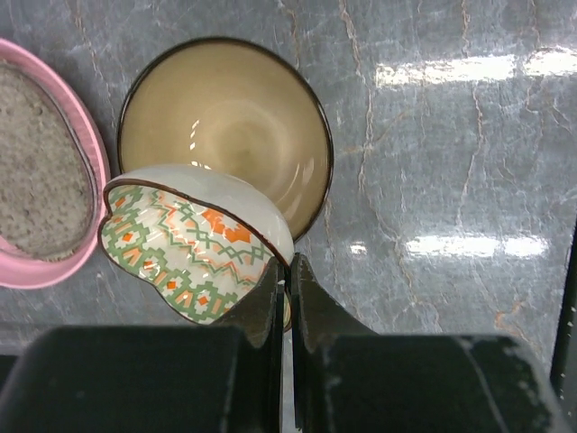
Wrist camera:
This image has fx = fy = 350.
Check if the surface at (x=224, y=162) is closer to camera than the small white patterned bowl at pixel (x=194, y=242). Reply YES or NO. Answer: NO
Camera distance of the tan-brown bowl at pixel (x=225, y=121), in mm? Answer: 238 millimetres
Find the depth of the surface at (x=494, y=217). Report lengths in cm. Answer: 24.3 centimetres
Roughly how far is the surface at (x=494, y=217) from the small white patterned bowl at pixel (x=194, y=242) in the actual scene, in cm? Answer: 20.0 centimetres
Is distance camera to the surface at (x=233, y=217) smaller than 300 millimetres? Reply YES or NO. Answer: YES
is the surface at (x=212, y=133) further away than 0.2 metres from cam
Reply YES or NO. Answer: YES
